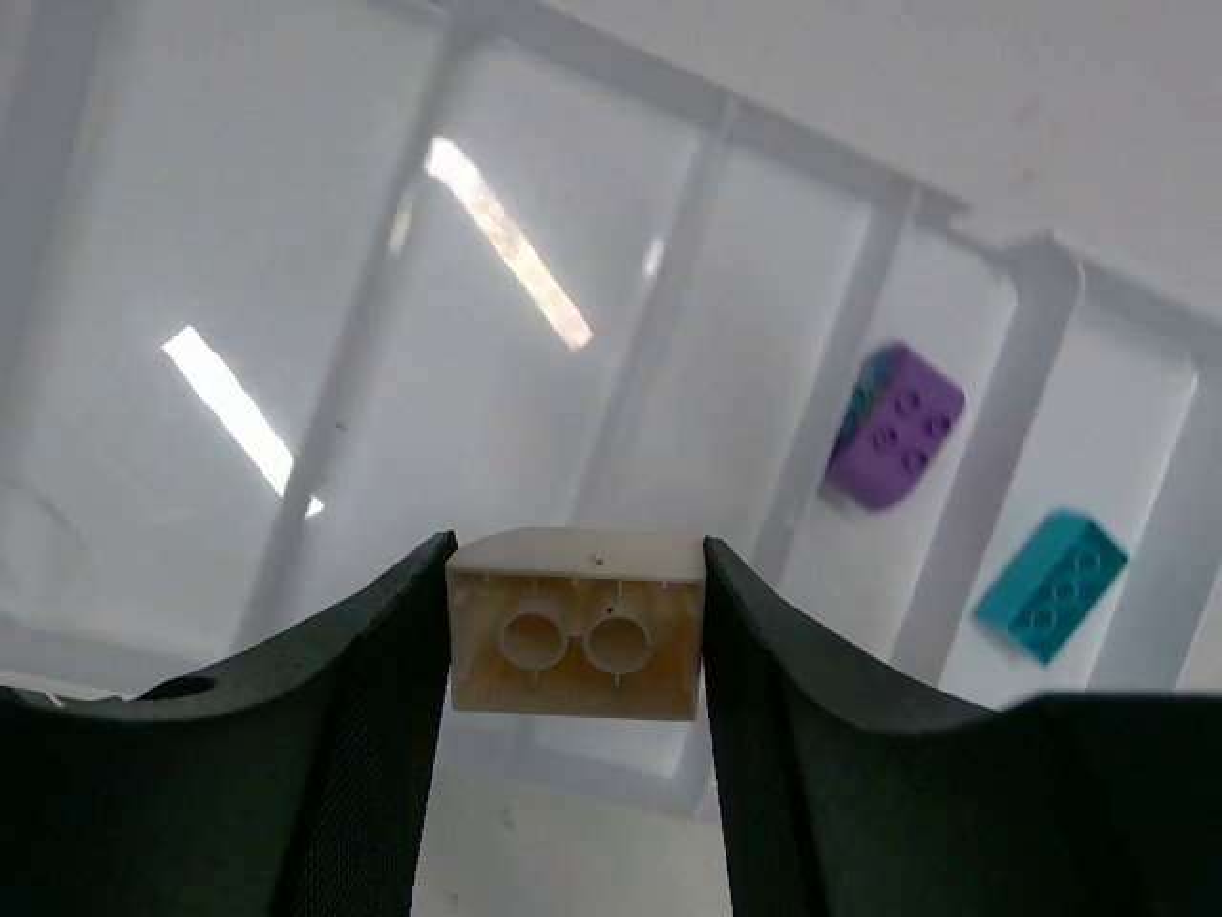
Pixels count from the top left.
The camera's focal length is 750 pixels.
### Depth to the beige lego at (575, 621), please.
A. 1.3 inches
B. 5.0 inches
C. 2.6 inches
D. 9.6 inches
B. 5.0 inches

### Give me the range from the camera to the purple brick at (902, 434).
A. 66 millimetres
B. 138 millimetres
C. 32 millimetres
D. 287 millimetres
D. 287 millimetres

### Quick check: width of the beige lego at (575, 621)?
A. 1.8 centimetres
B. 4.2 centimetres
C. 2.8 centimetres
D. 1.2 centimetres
B. 4.2 centimetres

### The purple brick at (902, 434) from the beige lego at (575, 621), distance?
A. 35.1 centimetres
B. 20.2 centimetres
B. 20.2 centimetres

